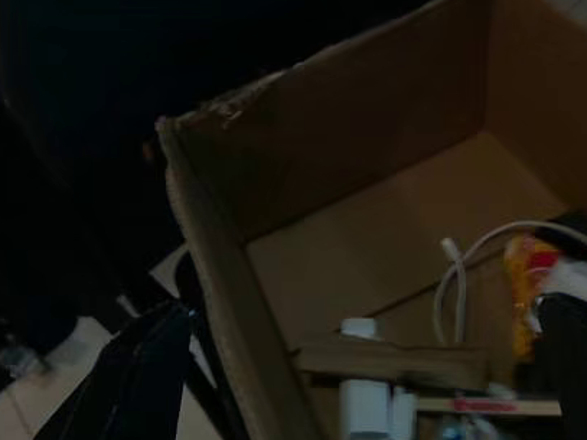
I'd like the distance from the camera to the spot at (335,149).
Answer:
Roughly 539 mm
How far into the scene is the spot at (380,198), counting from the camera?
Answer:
Roughly 578 mm
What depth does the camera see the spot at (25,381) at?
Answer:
Roughly 1091 mm
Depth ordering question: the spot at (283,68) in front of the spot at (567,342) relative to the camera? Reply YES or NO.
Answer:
NO
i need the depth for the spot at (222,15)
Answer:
Roughly 457 mm
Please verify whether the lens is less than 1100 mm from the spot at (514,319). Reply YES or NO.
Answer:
YES
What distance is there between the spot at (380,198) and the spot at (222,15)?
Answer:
Roughly 229 mm
